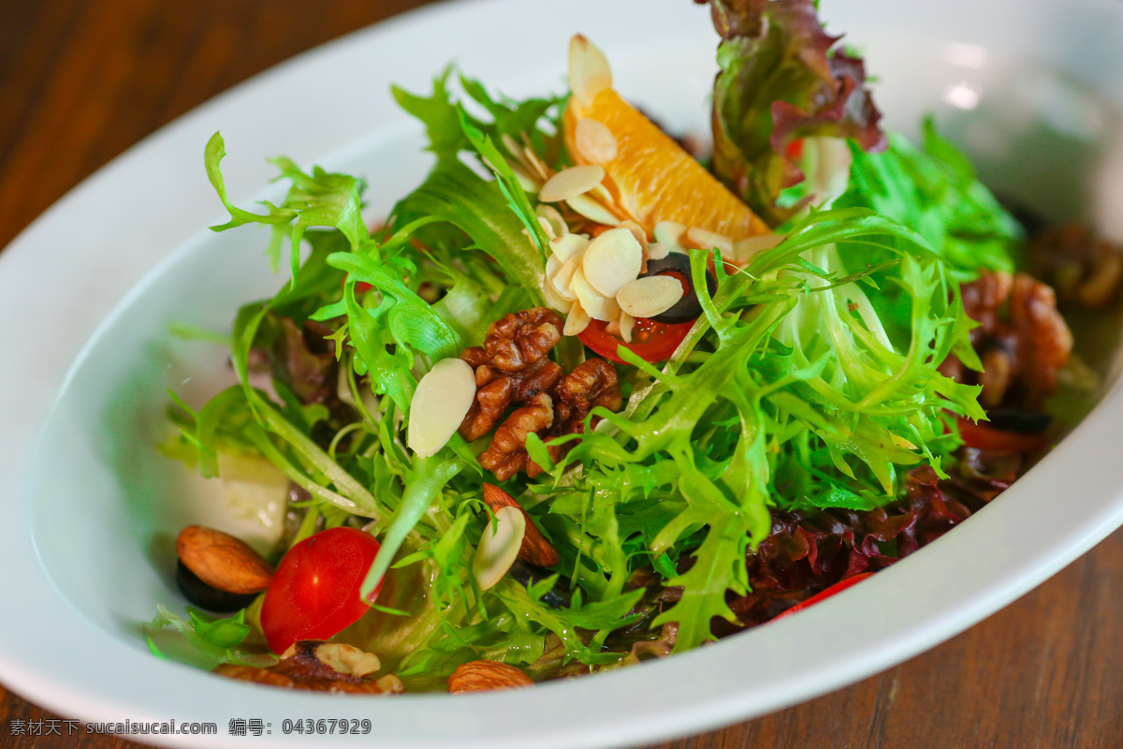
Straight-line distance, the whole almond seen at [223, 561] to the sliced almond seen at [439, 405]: 6.3cm.
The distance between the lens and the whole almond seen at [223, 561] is 24.1cm.
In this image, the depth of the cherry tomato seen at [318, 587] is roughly 22.7cm.
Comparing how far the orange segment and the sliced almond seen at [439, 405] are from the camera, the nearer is the sliced almond.
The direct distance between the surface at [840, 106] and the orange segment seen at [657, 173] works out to 4.2cm.
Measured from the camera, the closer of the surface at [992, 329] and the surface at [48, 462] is the surface at [48, 462].
